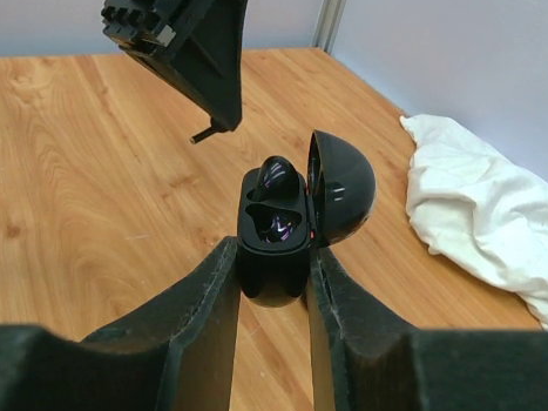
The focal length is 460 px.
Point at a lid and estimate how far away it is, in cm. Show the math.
Pixel: (340, 174)
Edges: (309, 188), (374, 188)
Apparent size = 374 - 309 = 65 px
Real size: about 1.9 cm
Depth = focal length * real size / apparent size = 460 * 1.9 / 65 = 13.4 cm
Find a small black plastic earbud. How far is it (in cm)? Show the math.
Pixel: (278, 181)
Edges: (257, 180), (297, 175)
Apparent size = sqrt((297 - 257)^2 + (180 - 175)^2) = 40 px
Real size: about 1.2 cm
Depth = focal length * real size / apparent size = 460 * 1.2 / 40 = 13.8 cm
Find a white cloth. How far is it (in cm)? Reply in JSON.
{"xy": [481, 210], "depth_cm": 48.1}
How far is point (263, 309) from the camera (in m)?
0.397
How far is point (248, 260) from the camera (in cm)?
12.1
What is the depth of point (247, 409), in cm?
32.5
